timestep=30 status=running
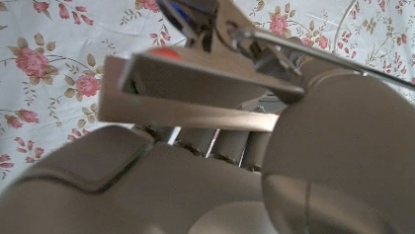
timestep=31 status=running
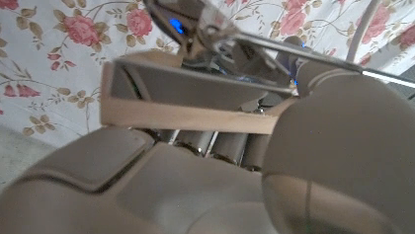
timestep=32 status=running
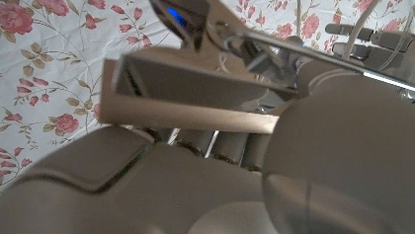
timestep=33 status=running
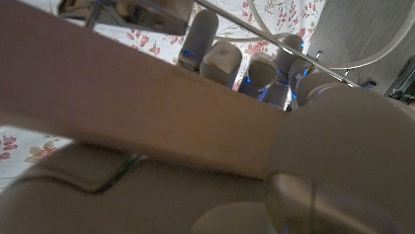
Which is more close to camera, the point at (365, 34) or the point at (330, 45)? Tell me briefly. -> Pretty sure it's the point at (365, 34).
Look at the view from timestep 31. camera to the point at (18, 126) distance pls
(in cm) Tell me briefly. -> Close to 60cm.
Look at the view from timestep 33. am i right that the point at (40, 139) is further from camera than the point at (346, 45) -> no
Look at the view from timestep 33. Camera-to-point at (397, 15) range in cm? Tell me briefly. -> It's 134cm away.
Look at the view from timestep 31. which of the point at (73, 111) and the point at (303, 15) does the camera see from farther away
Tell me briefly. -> The point at (73, 111) is deeper.
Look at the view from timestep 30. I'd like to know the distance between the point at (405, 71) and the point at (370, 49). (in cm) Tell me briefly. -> Just about 22cm.
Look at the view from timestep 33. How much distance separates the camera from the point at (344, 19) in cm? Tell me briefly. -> About 160cm from the camera.
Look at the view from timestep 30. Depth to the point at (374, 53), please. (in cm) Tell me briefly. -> About 70cm from the camera.
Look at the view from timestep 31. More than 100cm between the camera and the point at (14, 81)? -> no
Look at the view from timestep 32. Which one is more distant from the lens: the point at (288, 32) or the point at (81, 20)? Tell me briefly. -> The more distant is the point at (288, 32).
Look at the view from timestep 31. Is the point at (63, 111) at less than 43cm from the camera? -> no
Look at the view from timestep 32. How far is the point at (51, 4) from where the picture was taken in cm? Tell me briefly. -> Close to 41cm.
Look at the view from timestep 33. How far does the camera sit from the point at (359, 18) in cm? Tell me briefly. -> Somewhere near 152cm.
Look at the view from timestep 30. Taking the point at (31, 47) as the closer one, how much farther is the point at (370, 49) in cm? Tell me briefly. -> I'd say 19cm.
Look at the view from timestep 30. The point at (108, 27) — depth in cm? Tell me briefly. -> Its depth is about 51cm.
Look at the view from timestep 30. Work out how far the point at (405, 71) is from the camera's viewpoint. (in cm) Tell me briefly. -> The camera is 77cm from the point at (405, 71).
